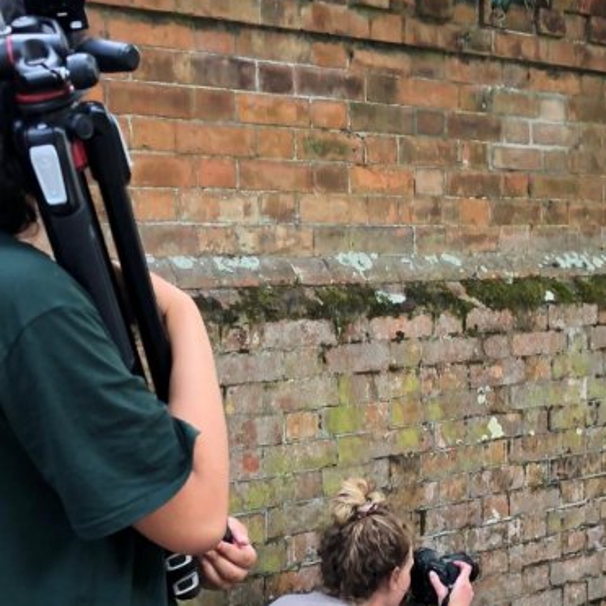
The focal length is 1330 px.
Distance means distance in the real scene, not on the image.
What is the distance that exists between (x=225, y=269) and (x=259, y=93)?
1.64 feet

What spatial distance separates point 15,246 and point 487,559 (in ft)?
9.48

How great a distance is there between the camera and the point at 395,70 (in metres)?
4.06

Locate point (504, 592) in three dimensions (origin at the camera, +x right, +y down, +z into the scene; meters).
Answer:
(0.65, 0.93, 4.23)

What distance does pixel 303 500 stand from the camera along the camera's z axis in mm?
3692

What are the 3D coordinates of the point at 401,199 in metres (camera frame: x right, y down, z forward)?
(0.30, -0.31, 4.07)

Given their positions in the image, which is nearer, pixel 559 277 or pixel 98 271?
pixel 98 271

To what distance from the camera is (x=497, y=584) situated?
421 cm

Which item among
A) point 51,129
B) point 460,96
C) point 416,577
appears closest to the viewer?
point 51,129

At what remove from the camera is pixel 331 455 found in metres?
3.76

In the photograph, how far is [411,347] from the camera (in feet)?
13.0

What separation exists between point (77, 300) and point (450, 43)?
112 inches

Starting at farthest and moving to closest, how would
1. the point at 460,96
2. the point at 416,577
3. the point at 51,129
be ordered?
the point at 460,96
the point at 416,577
the point at 51,129

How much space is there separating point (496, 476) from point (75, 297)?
2855mm

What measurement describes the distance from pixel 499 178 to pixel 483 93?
0.27 metres

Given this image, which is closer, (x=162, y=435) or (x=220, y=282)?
(x=162, y=435)

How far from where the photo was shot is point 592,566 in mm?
4517

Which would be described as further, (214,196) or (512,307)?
(512,307)

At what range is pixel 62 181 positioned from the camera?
1563 millimetres

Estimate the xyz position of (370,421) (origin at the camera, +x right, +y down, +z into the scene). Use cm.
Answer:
(20, 34, 386)

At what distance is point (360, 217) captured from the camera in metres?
3.96

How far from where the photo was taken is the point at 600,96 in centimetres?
470

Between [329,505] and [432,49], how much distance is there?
1.44 m
